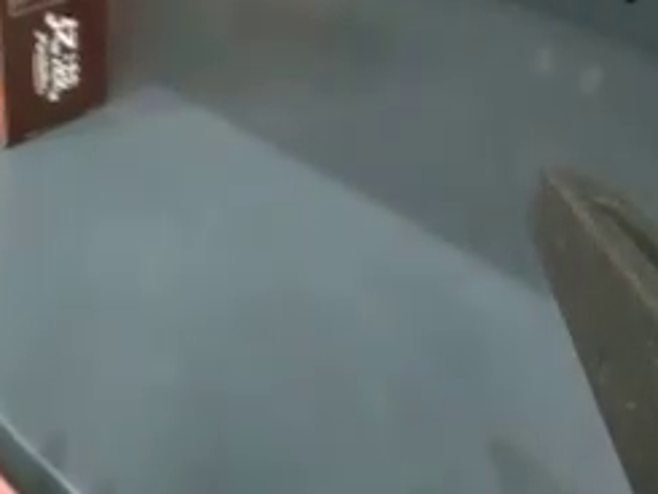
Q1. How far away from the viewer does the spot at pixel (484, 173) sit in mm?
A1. 300

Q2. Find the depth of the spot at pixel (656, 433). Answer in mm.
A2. 107

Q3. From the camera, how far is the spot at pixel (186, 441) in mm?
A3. 204

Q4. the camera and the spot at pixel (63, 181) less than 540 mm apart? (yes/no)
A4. Yes.

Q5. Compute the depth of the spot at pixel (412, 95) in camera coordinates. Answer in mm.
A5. 327

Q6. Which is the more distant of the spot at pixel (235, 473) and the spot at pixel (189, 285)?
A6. spot at pixel (189, 285)

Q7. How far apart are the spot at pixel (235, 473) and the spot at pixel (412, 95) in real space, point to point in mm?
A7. 172

